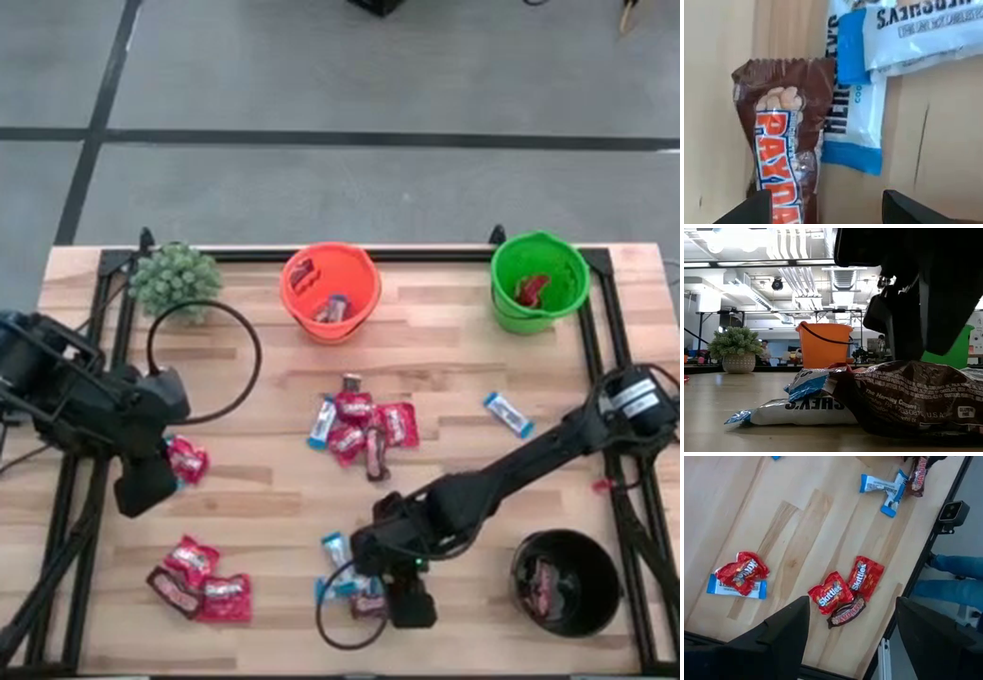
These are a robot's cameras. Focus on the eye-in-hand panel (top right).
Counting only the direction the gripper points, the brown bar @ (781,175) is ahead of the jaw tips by 14 millimetres.
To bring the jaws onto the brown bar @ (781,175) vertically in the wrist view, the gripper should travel 6 millimetres up.
